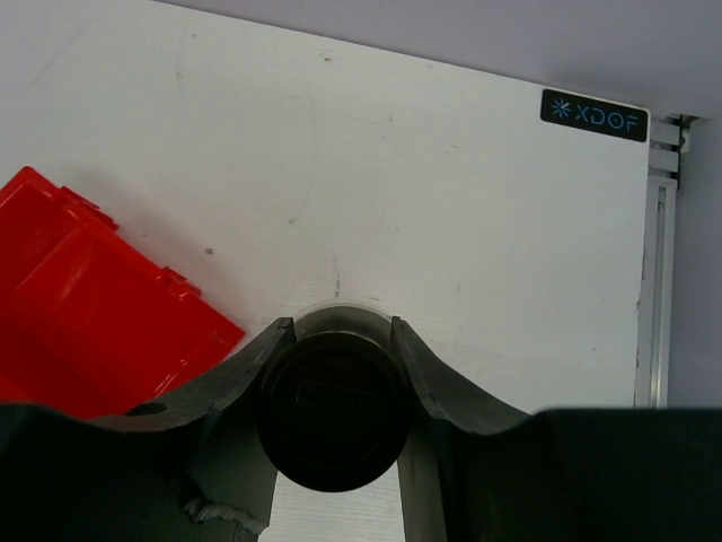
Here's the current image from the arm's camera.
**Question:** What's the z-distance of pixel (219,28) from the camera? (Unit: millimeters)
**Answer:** 401 mm

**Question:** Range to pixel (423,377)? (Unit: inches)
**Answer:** 3.6 in

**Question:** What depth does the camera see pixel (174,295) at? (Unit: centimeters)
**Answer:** 29.2 cm

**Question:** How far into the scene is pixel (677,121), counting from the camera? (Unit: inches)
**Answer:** 17.8 in

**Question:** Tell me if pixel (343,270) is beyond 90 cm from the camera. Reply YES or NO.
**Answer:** NO

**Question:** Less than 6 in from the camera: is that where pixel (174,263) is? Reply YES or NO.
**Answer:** NO

